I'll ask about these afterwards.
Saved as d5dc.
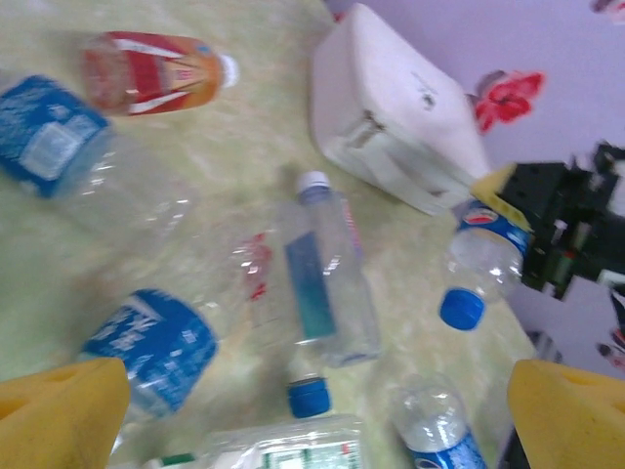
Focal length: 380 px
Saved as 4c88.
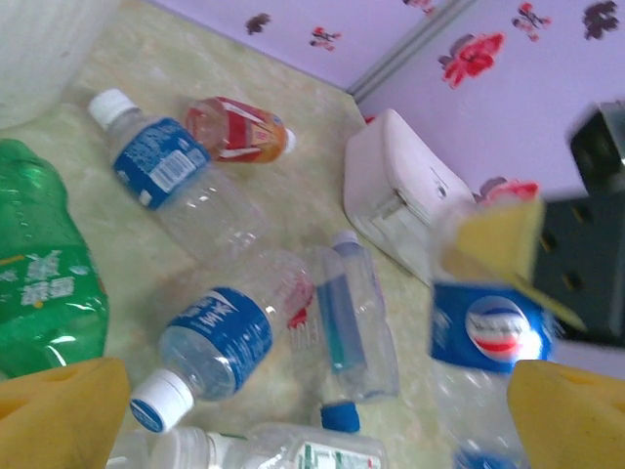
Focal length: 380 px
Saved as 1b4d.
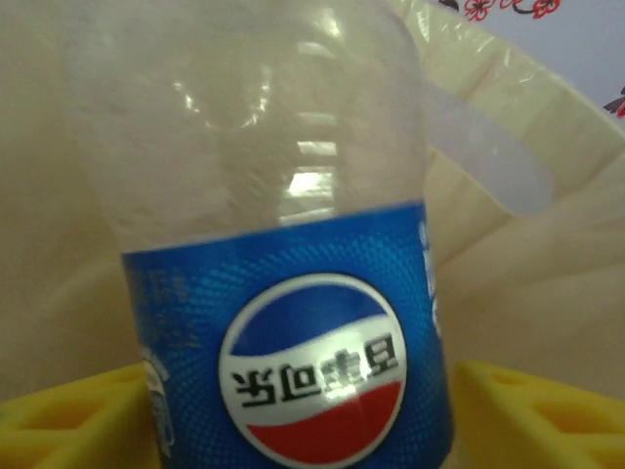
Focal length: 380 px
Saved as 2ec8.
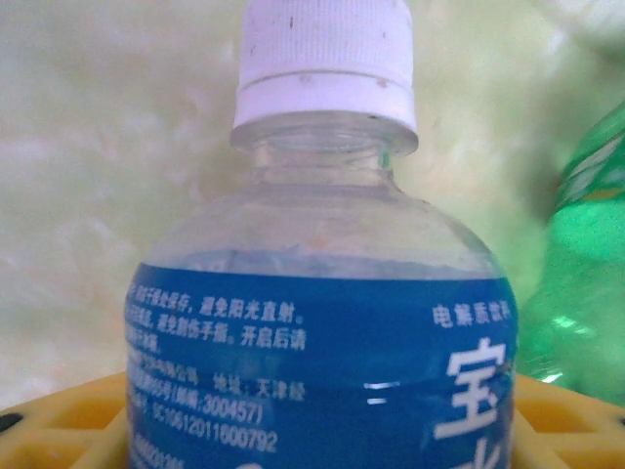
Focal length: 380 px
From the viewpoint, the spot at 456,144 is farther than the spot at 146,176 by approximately 2.7 centimeters.
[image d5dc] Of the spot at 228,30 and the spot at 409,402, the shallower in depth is the spot at 409,402.
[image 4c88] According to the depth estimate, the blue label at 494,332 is 17.8 centimeters from the camera.
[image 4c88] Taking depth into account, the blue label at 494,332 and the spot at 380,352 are 19.7 centimeters apart.
